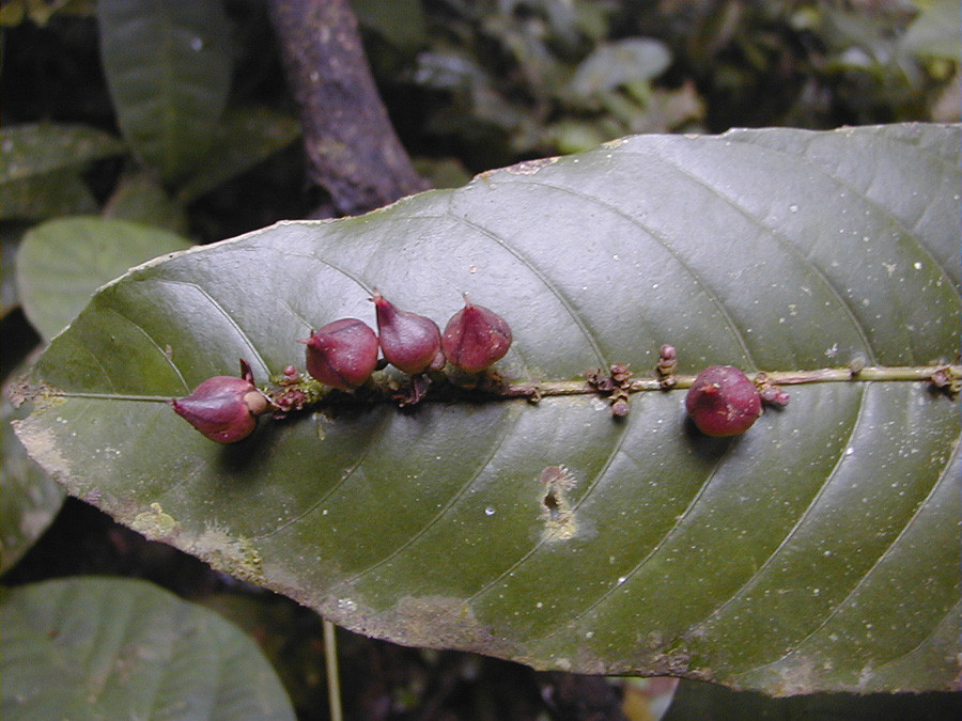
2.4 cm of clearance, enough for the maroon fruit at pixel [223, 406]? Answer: Yes.
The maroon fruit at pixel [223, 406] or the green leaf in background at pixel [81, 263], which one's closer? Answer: maroon fruit
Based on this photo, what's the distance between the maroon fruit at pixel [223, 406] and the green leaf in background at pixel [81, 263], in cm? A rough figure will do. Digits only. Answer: 13
